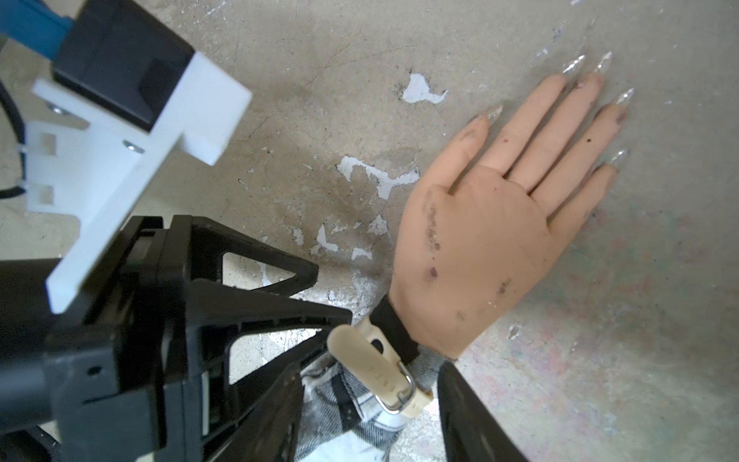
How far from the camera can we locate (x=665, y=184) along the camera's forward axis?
160 mm

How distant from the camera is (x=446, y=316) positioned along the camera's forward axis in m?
0.139

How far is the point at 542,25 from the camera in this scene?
0.584 ft

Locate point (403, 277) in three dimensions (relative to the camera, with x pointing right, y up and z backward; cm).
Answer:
(2.0, -2.4, -14.5)

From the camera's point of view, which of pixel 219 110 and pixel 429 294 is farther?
pixel 429 294

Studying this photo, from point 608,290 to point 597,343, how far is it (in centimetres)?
3.2

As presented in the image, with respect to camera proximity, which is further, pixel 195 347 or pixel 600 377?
pixel 600 377

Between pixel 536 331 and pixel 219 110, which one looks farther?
pixel 536 331

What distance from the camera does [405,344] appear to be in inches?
5.49

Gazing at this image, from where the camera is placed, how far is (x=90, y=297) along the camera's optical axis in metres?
0.082

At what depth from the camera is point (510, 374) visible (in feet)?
0.562

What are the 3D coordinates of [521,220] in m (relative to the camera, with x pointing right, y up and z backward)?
(0.089, 0.005, -0.150)

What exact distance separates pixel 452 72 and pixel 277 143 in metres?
0.143

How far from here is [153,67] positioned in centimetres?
8.1

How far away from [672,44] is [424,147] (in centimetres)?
16.2

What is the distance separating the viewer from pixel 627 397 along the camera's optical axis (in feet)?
0.519

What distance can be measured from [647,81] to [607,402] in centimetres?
19.0

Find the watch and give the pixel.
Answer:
[380, 375]
